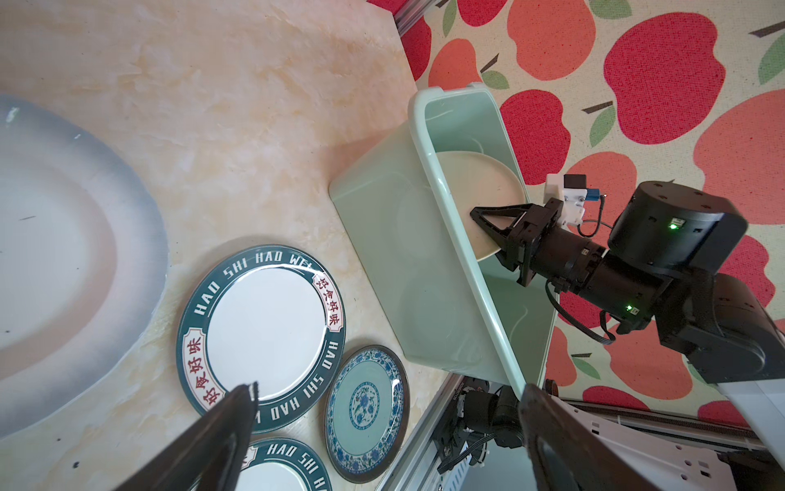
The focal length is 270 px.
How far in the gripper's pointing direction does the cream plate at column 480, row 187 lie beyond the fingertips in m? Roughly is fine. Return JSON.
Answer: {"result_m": 0.31}
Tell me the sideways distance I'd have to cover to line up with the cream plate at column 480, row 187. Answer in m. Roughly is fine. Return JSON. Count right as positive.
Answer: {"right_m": 0.13}
